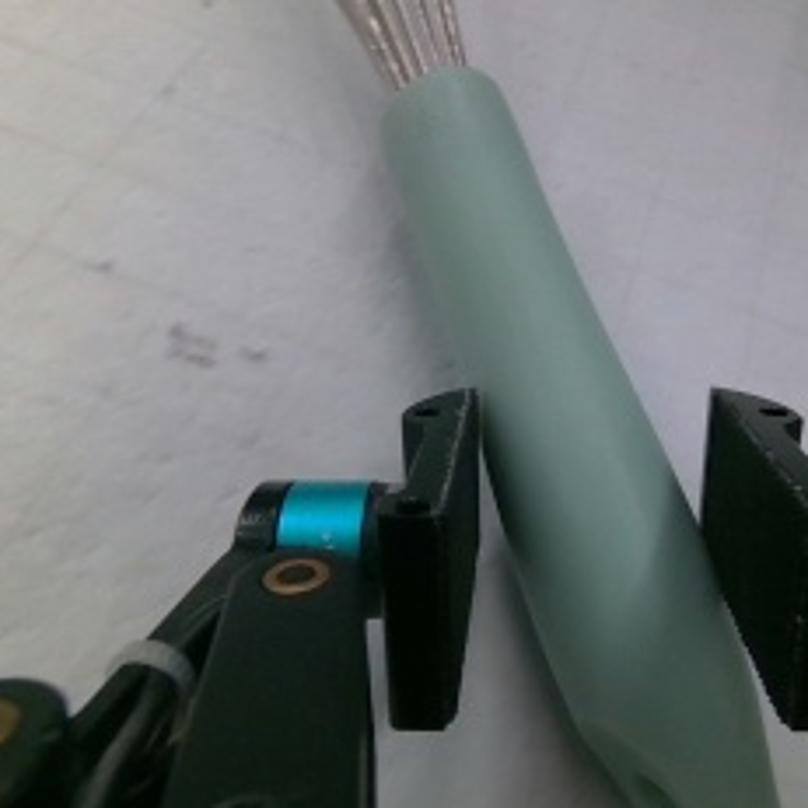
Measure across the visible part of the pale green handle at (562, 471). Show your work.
Physical size ≈ 2.1 cm
Endpoints: (498, 495), (655, 437)
Size in the image = sqrt((655 - 498)^2 + (495 - 437)^2) = 167 px
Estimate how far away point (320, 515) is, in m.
0.074
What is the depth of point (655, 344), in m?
0.137
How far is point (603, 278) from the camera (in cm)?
14.1
